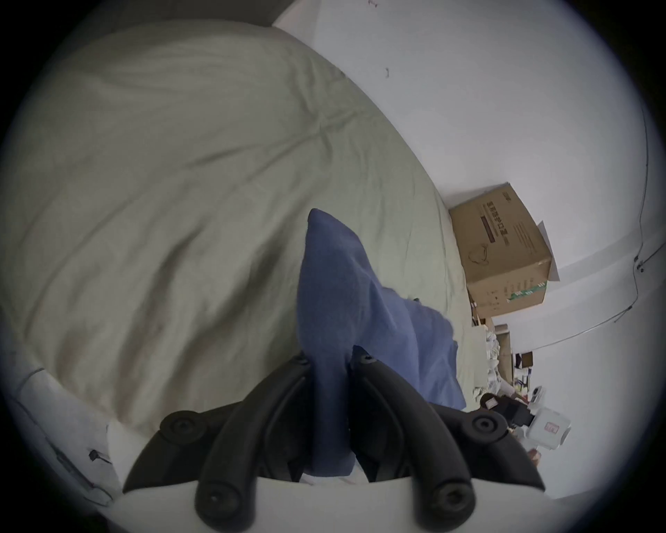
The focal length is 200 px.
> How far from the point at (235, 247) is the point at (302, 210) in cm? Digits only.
8.0
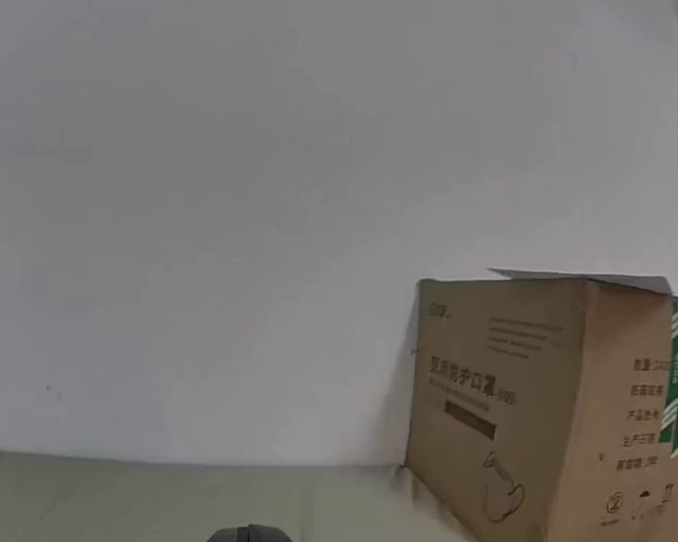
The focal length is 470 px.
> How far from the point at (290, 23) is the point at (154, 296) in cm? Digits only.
80.6
